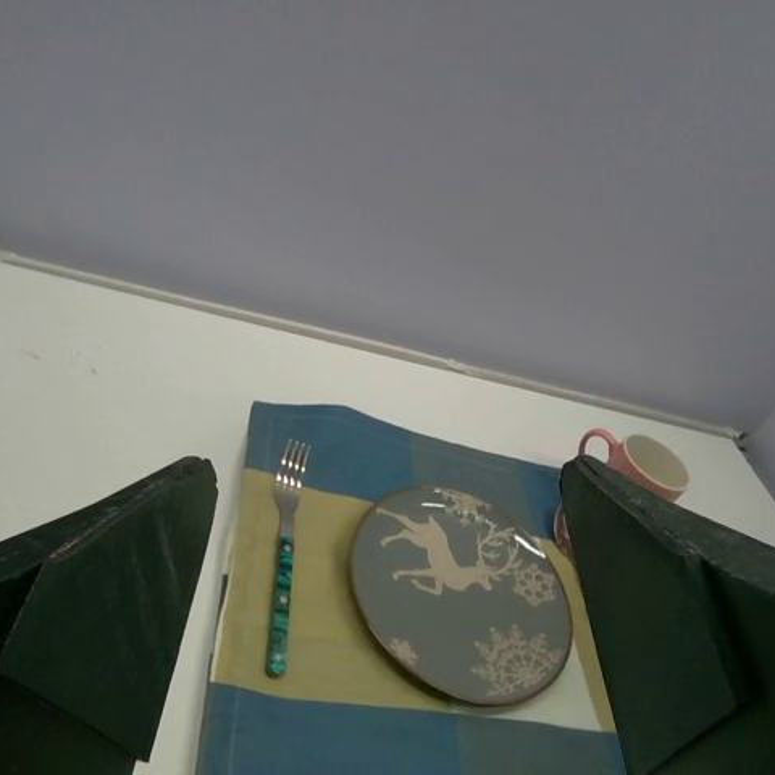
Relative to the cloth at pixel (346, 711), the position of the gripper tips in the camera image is higher.
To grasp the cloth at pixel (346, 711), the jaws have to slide left.
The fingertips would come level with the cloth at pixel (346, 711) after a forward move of 2.4 centimeters.
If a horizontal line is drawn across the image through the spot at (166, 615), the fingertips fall above it.
